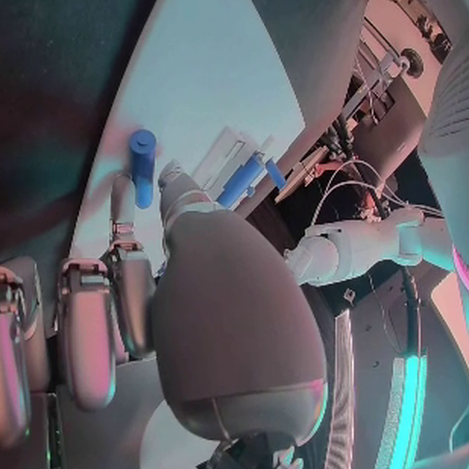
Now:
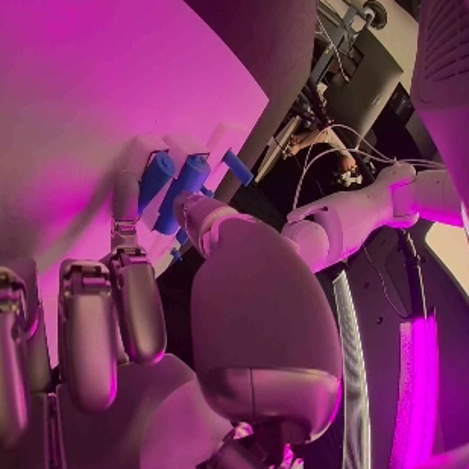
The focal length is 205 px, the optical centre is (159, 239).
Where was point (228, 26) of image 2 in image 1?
[293, 68]
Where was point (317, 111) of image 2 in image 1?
[344, 145]
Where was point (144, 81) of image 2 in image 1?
[245, 93]
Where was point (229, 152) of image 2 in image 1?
[271, 160]
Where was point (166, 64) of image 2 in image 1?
[257, 86]
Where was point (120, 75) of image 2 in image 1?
[237, 85]
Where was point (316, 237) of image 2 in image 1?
[327, 253]
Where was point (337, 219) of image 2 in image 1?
[348, 242]
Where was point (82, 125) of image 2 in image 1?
[212, 107]
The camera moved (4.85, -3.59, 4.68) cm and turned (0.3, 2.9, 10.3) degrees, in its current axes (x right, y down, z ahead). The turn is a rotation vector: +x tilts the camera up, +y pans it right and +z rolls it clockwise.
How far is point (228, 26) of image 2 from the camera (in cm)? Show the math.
Match in image 1: (293, 68)
Lens distortion: too large to triangulate
Depth ≈ 10.2 cm
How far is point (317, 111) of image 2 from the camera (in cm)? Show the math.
Match in image 1: (344, 145)
Lens distortion: too large to triangulate
Depth ≈ 56.9 cm
